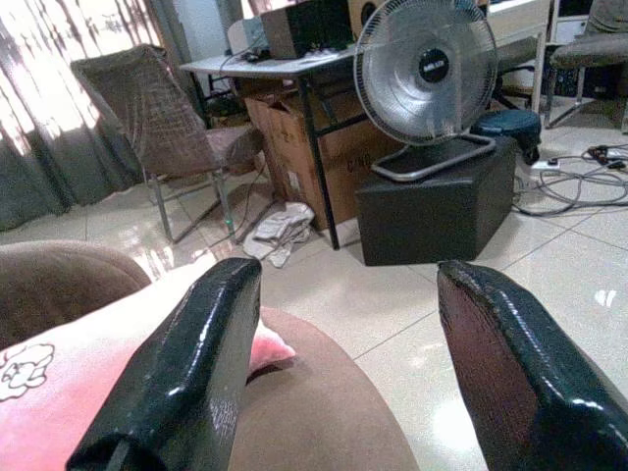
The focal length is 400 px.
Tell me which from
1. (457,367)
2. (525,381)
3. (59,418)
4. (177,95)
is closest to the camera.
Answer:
(525,381)

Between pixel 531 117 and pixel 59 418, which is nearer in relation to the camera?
pixel 59 418

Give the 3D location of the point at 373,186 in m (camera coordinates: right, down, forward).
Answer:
(0.168, -0.143, 1.218)

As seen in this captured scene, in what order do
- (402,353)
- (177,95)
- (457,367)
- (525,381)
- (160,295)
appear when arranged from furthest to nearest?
(177,95)
(402,353)
(160,295)
(457,367)
(525,381)

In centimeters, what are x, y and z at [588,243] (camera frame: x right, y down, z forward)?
(83.1, 3.0, 123.2)

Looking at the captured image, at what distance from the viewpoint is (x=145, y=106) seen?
1381mm

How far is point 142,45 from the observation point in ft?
4.041

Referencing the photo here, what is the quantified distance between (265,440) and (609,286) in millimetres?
1040

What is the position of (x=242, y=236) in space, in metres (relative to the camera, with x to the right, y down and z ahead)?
(-0.312, 0.012, 1.677)

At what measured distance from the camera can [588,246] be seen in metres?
1.220

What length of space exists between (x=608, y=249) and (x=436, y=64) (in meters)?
0.752

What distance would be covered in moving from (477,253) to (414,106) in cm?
49.8

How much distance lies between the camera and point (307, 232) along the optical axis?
1.563m

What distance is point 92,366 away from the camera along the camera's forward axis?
1.606 feet

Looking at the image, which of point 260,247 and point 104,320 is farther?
point 260,247

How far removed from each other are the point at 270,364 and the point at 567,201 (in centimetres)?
131.4

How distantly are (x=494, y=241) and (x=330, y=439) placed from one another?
3.414 feet

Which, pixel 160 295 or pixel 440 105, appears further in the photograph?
pixel 440 105

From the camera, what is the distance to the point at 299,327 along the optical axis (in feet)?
2.293

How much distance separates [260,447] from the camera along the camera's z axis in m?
0.487

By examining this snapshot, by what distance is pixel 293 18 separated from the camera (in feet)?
4.338

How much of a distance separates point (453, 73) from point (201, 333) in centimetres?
124.6

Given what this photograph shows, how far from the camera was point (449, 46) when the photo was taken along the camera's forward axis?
3.738ft
